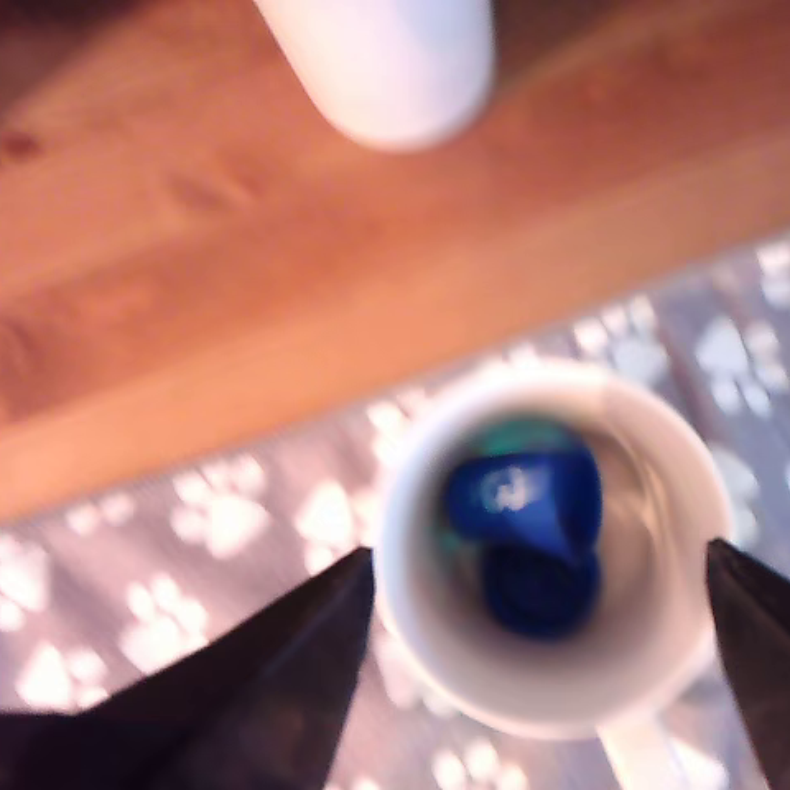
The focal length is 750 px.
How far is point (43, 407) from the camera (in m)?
0.274
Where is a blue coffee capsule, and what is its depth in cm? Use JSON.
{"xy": [540, 596], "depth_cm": 24.2}
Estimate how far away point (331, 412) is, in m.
0.268
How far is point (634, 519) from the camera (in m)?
0.249
